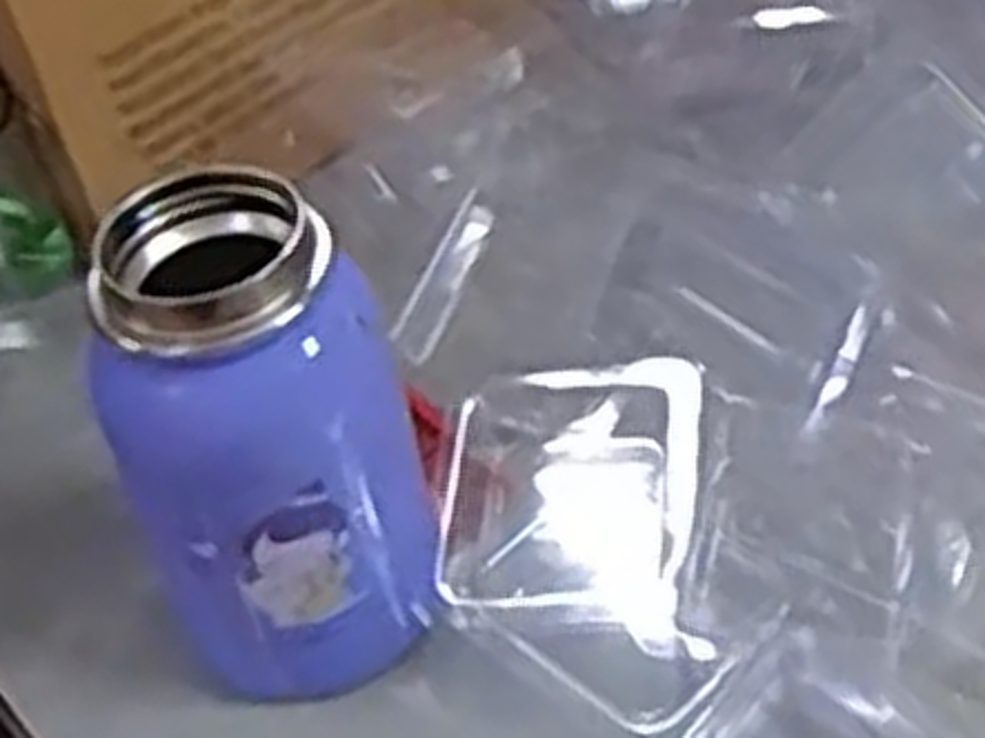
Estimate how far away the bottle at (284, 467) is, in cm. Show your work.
Edge pixels: (178, 174), (351, 693)
Actual size: about 14.4 cm
Size in the image = sqrt((351 - 178)^2 + (693 - 174)^2) = 547 px
Focal length: about 1690 px
Depth = focal length * actual size / size in the image = 1690 * 14.4 / 547 = 44.5 cm
